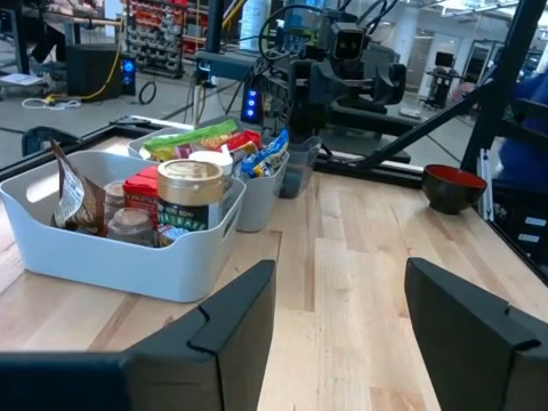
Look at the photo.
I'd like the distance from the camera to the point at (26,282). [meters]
I'd say 0.349 m.

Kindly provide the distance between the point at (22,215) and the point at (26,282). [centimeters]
Close to 6.6 cm.

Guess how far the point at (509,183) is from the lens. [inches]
About 31.5 in.

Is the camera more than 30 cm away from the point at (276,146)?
yes

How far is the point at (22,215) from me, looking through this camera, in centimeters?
Close to 32.7 cm.

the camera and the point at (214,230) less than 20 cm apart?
no

